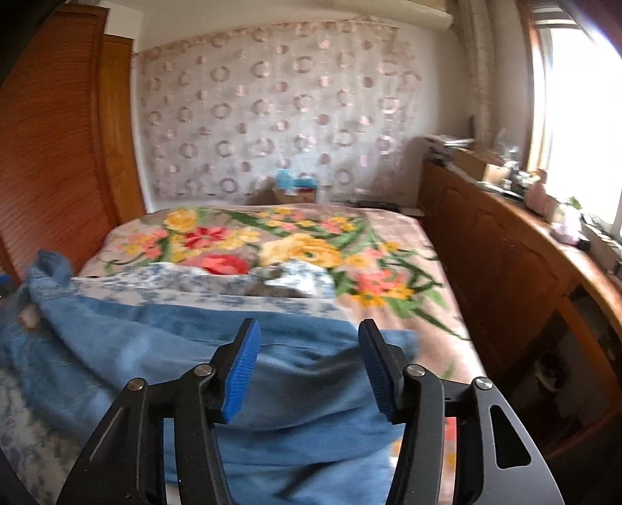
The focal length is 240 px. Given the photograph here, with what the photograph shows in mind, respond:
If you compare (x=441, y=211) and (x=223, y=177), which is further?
(x=223, y=177)

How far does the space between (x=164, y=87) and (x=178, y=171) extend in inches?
29.50

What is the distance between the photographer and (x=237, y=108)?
140.8 cm

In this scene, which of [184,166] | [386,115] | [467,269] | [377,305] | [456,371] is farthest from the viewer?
[184,166]

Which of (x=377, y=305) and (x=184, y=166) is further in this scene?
(x=184, y=166)

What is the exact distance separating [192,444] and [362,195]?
6.075 feet

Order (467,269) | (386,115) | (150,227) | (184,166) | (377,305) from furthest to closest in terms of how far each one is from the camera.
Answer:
1. (184,166)
2. (386,115)
3. (467,269)
4. (150,227)
5. (377,305)

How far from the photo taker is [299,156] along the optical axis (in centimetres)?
163.9

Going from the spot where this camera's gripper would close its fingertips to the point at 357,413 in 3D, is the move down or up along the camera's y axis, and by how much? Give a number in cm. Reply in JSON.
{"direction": "down", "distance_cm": 8.0}

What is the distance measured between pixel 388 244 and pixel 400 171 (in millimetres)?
1041

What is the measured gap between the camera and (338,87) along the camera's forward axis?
4.350 feet

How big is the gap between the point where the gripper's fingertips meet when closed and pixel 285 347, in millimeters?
107

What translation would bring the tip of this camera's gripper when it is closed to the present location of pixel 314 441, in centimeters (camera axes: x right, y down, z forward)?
(0.3, 9.4, 1.5)

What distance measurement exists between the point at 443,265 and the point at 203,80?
7.022ft

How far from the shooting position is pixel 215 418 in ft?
0.20

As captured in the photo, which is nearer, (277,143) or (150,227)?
(150,227)

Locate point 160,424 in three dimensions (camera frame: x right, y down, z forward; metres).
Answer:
(-0.052, 0.056, 0.059)

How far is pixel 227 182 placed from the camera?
173.4cm

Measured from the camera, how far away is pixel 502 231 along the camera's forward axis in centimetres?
85.7

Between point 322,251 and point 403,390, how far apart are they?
79.7 centimetres

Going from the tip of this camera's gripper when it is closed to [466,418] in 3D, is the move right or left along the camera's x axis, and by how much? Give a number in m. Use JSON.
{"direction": "right", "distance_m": 0.053}

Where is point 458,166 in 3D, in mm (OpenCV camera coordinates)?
(941, -617, 1217)

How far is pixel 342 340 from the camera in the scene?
0.772 ft

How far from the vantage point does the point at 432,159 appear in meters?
1.50

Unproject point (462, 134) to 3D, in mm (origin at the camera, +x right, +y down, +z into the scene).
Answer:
(1241, -1056, 1449)

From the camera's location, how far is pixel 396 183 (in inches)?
66.67

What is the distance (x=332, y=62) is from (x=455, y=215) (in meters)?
1.31
